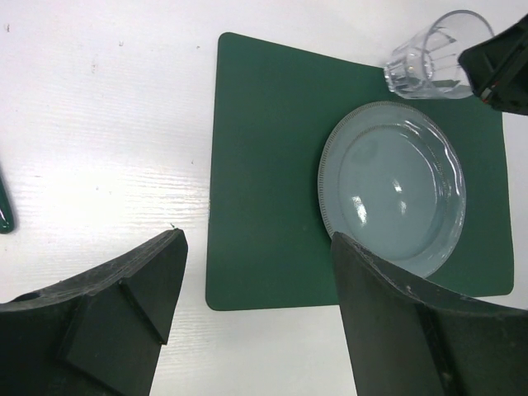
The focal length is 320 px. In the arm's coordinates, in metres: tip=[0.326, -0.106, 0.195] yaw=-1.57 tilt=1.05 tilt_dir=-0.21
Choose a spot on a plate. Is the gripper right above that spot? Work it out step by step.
Plate: at (391, 185)
Where the gripper would land: (199, 238)
Error right in the picture ≈ 0.231 m
Error up in the picture ≈ 0.068 m
Picture right, in the arm's axes = (cos(yaw), sin(yaw)) = (cos(-1.57), sin(-1.57)) = (0.001, -1.000)
Picture up, in the arm's axes = (-sin(yaw), cos(yaw)) = (1.000, 0.001)
Move = error right × picture right + error up × picture up = 0.231 × (0.001, -1.000) + 0.068 × (1.000, 0.001) = (0.068, -0.231) m
New position = tip + move = (0.326, -0.106) + (0.068, -0.231) = (0.394, -0.337) m
Distance to move = √(0.068² + (-0.231)²) = 0.241 m
Lined up (within 0.02 m)? 0.241 ≥ 0.02, so no
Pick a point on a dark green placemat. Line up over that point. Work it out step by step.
Dark green placemat: at (283, 96)
Where the gripper would land: (199, 238)
Error right in the picture ≈ 0.087 m
Error up in the picture ≈ 0.161 m
Picture right, in the arm's axes = (cos(yaw), sin(yaw)) = (cos(-1.57), sin(-1.57)) = (0.001, -1.000)
Picture up, in the arm's axes = (-sin(yaw), cos(yaw)) = (1.000, 0.001)
Move = error right × picture right + error up × picture up = 0.087 × (0.001, -1.000) + 0.161 × (1.000, 0.001) = (0.161, -0.087) m
New position = tip + move = (0.326, -0.106) + (0.161, -0.087) = (0.487, -0.193) m
Distance to move = √(0.161² + (-0.087)²) = 0.183 m
Lined up before the move (within 0.02 m)? 0.183 ≥ 0.02, so no
